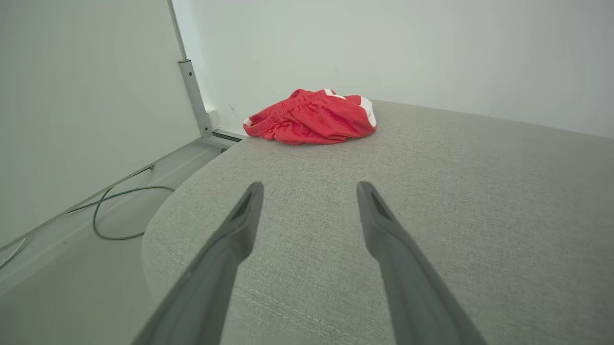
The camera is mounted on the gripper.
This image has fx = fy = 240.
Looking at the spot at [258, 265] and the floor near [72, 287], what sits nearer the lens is the spot at [258, 265].
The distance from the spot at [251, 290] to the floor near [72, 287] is 72 cm.
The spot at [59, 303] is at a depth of 55 cm.
